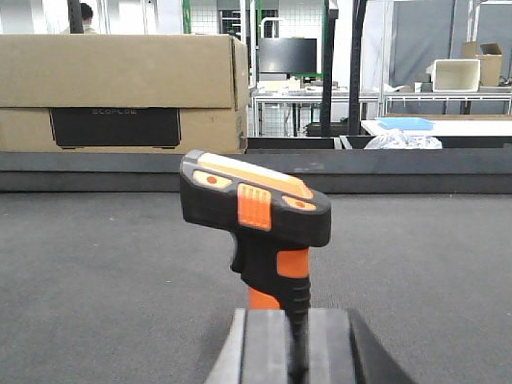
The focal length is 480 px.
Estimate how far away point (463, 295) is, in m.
0.52
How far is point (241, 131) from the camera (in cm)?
100.3
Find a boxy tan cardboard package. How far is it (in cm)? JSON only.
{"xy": [115, 76], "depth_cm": 89.8}
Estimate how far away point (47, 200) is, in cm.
88.9
